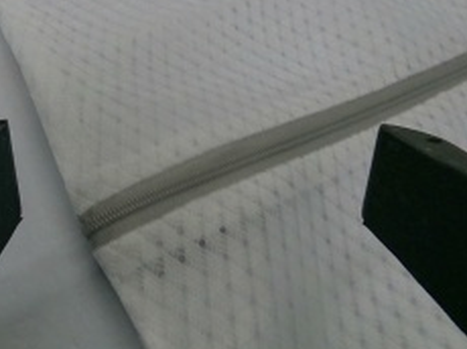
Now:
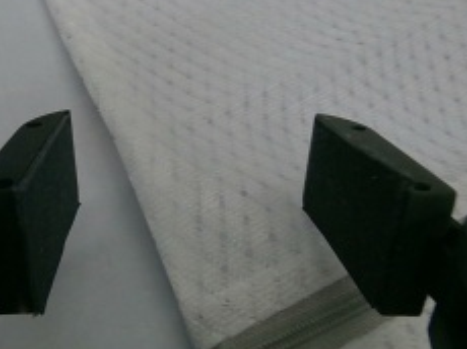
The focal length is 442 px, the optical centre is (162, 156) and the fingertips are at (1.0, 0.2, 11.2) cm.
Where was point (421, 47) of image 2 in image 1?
out of view
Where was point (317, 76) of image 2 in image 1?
[195, 21]
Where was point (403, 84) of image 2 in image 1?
[266, 27]
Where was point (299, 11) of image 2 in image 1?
out of view
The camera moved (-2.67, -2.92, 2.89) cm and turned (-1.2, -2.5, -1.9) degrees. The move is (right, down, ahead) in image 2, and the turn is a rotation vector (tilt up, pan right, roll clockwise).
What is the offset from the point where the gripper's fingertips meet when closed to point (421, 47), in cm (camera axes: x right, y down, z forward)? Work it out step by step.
In image 1: out of view, so can't triangulate
Depth ≈ 14.7 cm
Right of the camera = (x - centre x) × depth / focal length = (421 - 162) × 14.7 / 442 = 8.6 cm
Down from the camera = (y - centre y) × depth / focal length = (47 - 156) × 14.7 / 442 = -3.6 cm
Offset = (right, down, depth) - fingertips = (8.6, -3.6, 14.7) - (1.0, 0.2, 11.2) = (7.6, -3.8, 3.5) cm
Would the fingertips close on that exact spot? no
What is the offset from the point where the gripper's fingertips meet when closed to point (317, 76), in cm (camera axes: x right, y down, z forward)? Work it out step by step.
In image 1: (195, 21)
Lens distortion: small
Without the rotation = (195, 21) rotated by (1.2, 2.5, 1.9) degrees = (219, 12)
Parallax in x = 219 - 317 = -98 px
Pixels from centre = 219 - 162 = 57 px
Depth = (focal length × move right - pixels from centre × move ahead) / parallax = (442 × (-2.67) - 57 × 2.89) / (-98) = (-1180.14 - 164.73) / (-98) = -1344.87 / (-98) = 13.7 cm
Right of the camera = (x - centre x) × depth / focal length = (317 - 162) × 13.7 / 442 = 4.8 cm
Down from the camera = (y - centre y) × depth / focal length = (76 - 156) × 13.7 / 442 = -2.5 cm
Offset = (right, down, depth) - fingertips = (4.8, -2.5, 13.7) - (1.0, 0.2, 11.2) = (3.8, -2.7, 2.5) cm
Would the fingertips close on that exact spot? no
